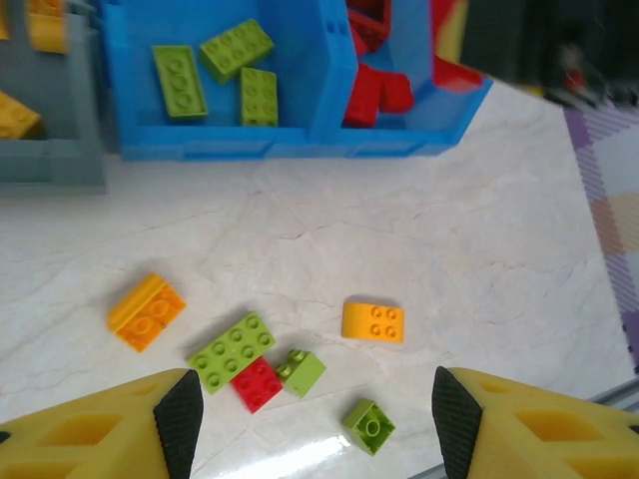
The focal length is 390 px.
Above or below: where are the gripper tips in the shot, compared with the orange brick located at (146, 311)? below
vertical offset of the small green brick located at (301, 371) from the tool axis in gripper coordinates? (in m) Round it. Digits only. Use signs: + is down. 0.15
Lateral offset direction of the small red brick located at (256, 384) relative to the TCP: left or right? left
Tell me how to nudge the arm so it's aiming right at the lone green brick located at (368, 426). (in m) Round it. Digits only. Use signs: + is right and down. (0.05, 0.22)
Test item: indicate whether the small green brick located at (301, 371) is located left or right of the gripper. left
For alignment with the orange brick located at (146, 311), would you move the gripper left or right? left
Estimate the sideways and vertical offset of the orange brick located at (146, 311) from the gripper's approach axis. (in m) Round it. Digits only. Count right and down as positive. (-0.12, 0.09)
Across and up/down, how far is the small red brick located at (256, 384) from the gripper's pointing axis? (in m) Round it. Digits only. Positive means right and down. (-0.04, 0.16)
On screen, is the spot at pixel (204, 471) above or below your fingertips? below
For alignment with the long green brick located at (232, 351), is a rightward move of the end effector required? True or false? false
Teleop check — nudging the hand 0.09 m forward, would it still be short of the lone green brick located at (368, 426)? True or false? true
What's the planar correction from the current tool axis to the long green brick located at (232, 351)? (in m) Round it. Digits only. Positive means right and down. (-0.06, 0.14)
